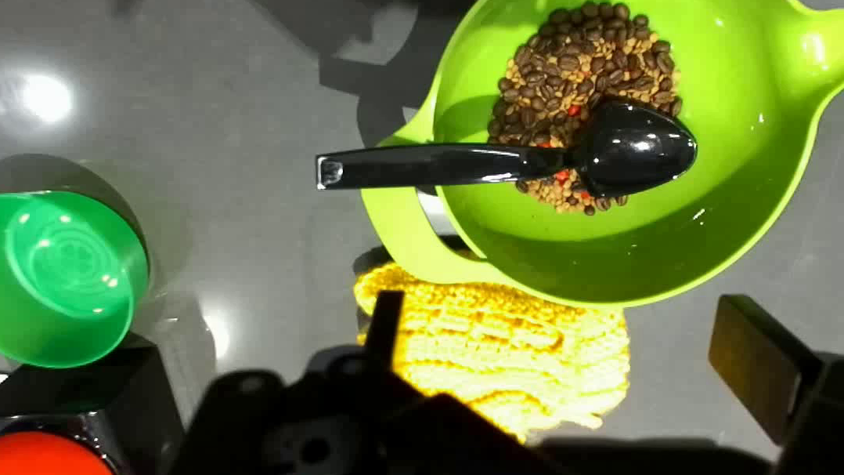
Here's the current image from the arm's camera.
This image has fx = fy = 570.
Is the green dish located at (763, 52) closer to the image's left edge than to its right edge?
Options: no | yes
no
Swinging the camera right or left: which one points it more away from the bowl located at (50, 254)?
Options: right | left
right
